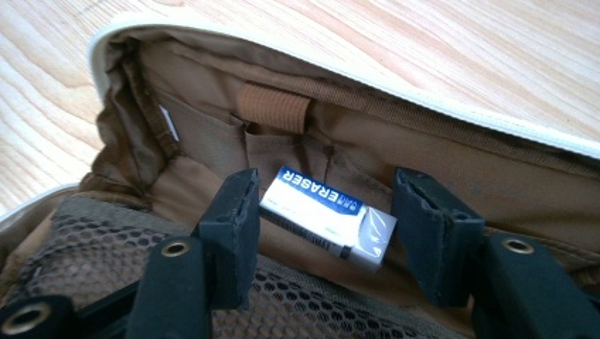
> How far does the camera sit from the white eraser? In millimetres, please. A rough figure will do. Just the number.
84
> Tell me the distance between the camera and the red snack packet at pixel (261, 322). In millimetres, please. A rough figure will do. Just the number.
not visible
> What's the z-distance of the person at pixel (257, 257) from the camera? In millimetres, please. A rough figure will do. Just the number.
can't see any person
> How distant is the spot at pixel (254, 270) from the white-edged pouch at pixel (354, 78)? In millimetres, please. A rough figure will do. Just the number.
60
